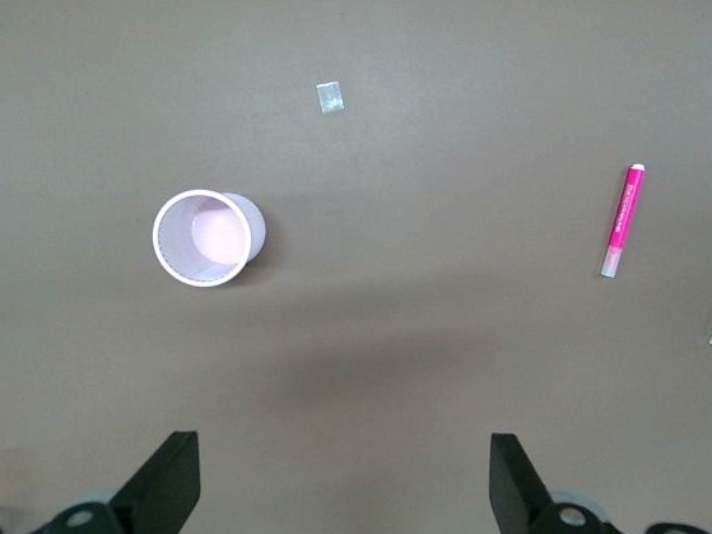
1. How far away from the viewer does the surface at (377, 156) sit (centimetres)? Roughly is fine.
Roughly 54 centimeters from the viewpoint.
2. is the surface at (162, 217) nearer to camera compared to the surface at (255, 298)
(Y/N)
Y.
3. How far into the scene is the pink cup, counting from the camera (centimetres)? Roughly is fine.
55 centimeters, roughly.
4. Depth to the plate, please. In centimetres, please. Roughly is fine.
This image doesn't seem to have a plate in it.
